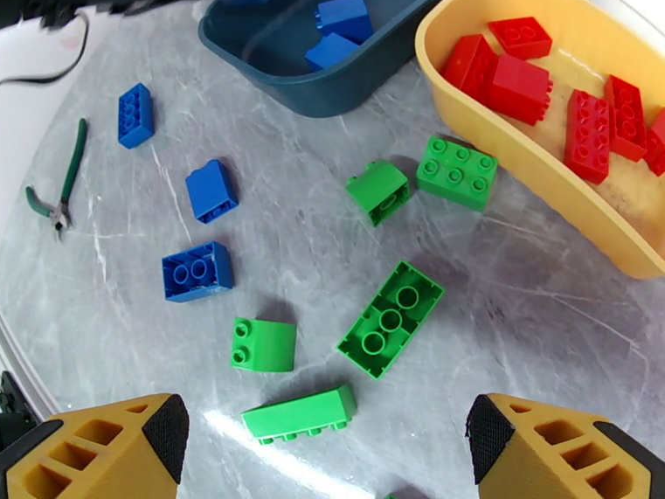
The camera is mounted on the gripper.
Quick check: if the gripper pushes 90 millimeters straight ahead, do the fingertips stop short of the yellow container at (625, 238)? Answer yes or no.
no

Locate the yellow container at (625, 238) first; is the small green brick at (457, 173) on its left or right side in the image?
left

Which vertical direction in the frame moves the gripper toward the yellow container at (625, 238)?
up

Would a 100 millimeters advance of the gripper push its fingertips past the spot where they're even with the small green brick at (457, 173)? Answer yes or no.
no

